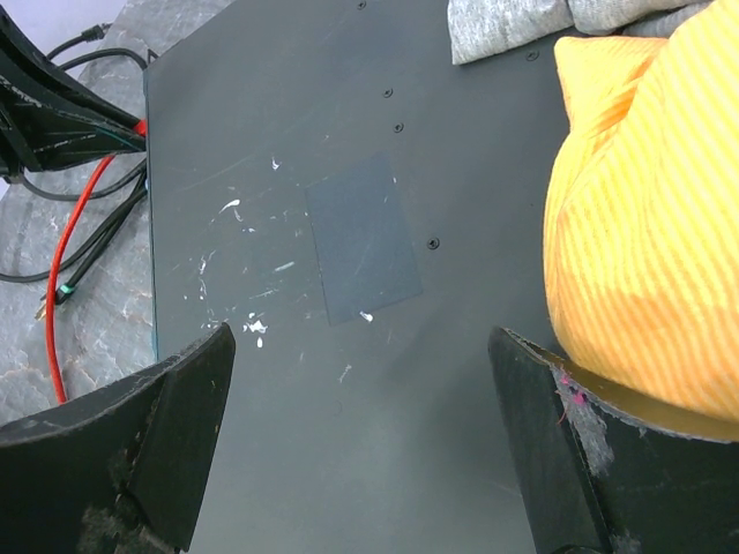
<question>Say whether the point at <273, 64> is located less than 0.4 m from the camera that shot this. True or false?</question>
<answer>True</answer>
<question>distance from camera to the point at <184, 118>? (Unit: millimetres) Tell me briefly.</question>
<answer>Measured from the camera, the point at <184, 118> is 321 mm away.</answer>
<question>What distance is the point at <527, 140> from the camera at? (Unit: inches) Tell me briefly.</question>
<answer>The point at <527, 140> sits 7.7 in from the camera.</answer>
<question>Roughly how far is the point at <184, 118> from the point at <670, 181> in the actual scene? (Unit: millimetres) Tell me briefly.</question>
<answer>The real-world distance between the point at <184, 118> and the point at <670, 181> is approximately 316 mm.</answer>
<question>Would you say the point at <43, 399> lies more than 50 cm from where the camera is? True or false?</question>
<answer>False</answer>
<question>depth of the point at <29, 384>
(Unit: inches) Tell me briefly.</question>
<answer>From the lens, the point at <29, 384> is about 16.1 in away.</answer>
